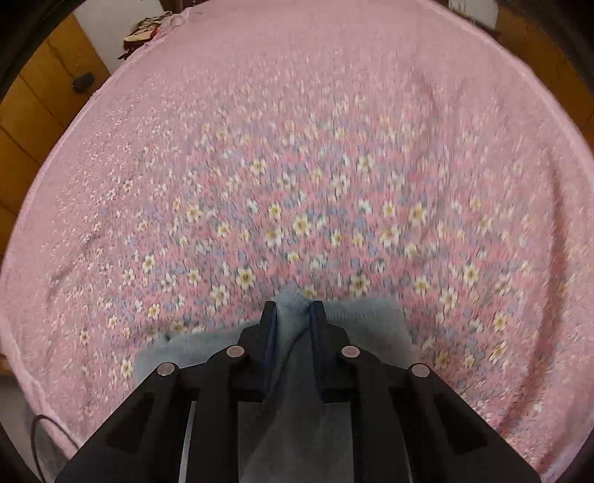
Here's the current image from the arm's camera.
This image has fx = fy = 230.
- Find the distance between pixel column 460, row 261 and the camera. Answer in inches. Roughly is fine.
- Depth: 5 inches.
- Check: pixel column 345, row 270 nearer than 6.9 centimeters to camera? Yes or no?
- no
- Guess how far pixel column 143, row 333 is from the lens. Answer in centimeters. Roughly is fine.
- I'd estimate 13 centimeters.
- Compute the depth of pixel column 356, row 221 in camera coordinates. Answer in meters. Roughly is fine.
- It's about 0.14 meters away.
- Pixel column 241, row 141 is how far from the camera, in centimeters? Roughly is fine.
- Pixel column 241, row 141 sits about 18 centimeters away.
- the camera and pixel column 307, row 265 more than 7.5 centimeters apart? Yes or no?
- yes
